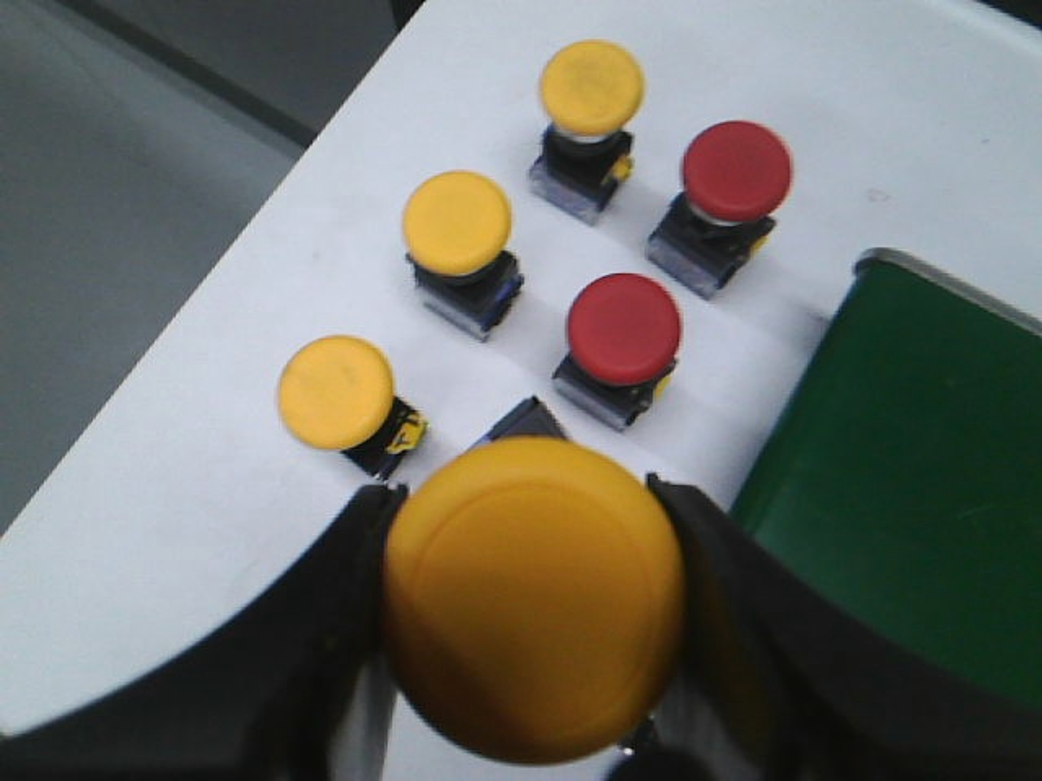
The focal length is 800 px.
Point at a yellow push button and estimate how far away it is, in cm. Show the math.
Pixel: (591, 85)
Endpoints: (541, 88), (642, 88)
Size in the image = 642 − 541 = 101 px
Physical size ≈ 3.6 cm
Distance from the camera = focal length × physical size / size in the image = 800 × 3.6 / 101 = 28.5 cm
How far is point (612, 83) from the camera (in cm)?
28.7
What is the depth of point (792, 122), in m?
0.366
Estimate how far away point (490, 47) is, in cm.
38.4
